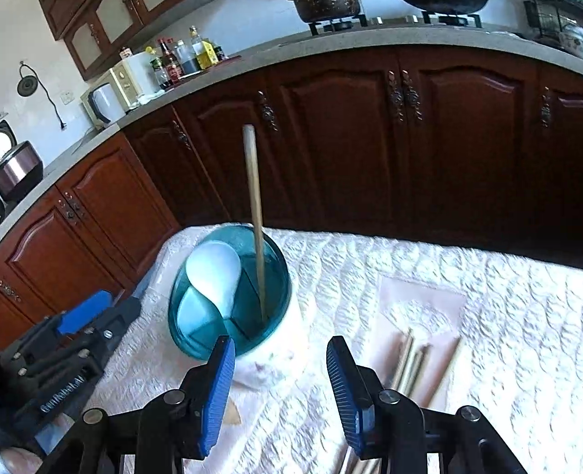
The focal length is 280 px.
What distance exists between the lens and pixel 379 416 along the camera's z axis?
6.9 cm

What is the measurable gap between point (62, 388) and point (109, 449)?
4.1 centimetres

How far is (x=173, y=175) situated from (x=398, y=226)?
37.66 inches

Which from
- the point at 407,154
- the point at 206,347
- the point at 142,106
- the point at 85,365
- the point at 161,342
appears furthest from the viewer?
the point at 142,106

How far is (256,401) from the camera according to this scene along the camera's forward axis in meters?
0.250

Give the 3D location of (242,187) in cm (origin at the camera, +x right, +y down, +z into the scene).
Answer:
(-18.7, -19.7, 106.7)

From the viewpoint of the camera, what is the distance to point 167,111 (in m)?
0.924

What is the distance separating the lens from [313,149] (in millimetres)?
854

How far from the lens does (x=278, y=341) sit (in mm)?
207

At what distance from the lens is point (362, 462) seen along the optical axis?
0.178 metres

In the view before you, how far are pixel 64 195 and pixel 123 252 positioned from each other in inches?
15.75

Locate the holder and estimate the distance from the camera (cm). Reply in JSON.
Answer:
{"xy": [278, 351], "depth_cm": 21.4}

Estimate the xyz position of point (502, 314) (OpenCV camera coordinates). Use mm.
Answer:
(221, 71, 219)

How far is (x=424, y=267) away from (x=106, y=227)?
48.45 inches

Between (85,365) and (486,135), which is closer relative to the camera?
(85,365)

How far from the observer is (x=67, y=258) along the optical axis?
34.15 inches

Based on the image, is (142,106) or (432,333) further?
(142,106)

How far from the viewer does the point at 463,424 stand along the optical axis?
0.058 meters
